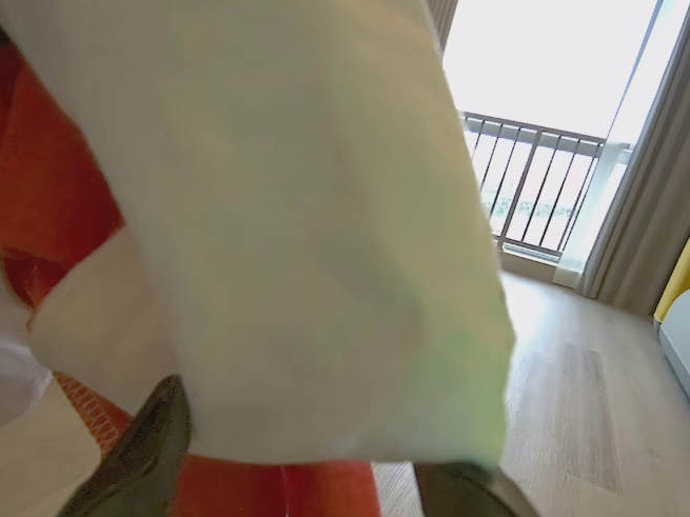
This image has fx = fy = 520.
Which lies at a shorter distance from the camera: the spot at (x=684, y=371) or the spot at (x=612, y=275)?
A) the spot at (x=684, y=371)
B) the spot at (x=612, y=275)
A
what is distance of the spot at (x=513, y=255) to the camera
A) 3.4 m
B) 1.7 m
A
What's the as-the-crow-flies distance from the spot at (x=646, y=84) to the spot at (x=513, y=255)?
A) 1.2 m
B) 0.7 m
A
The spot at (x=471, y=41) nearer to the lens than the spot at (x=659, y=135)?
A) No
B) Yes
A
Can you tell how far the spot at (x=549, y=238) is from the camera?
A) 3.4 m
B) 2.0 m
A
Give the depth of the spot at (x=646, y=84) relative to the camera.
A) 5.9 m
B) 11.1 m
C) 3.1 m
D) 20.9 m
C
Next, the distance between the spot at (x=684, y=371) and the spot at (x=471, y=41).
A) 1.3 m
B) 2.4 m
B
